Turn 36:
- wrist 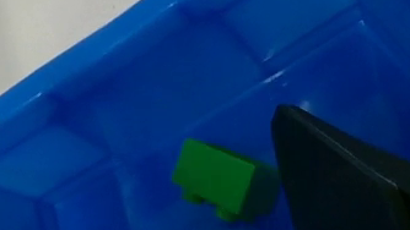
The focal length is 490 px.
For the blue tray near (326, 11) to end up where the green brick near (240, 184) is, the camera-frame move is 2 inches left, 3 inches down and 1 inch back.
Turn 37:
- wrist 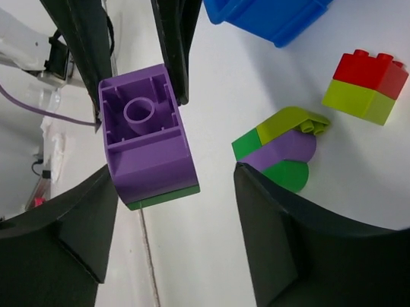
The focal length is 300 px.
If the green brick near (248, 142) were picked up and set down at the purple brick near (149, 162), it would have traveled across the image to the left.
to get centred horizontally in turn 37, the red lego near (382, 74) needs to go left.
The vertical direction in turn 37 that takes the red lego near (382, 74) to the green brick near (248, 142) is down.
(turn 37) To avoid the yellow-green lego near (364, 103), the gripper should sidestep left.
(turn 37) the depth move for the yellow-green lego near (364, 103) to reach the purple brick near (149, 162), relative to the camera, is closer
